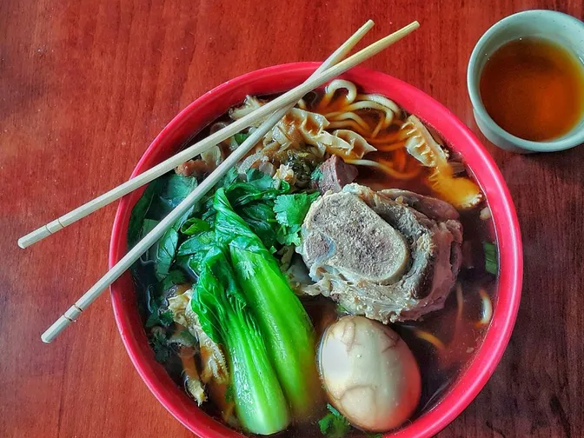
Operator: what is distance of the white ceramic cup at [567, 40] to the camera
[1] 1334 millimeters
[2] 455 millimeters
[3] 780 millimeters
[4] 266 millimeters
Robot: 2
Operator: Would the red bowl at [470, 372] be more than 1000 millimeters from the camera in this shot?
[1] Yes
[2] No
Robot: 2
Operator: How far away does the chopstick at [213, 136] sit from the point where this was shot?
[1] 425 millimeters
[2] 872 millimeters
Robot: 1
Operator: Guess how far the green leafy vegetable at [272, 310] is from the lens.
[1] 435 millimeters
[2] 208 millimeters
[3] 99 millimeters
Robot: 1
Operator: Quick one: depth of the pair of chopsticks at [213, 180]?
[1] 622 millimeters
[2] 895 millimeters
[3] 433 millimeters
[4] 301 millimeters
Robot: 3
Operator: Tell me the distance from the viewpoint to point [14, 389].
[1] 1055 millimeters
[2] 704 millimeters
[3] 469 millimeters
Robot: 3
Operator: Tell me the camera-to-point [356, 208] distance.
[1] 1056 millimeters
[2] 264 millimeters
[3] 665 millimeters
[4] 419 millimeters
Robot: 4
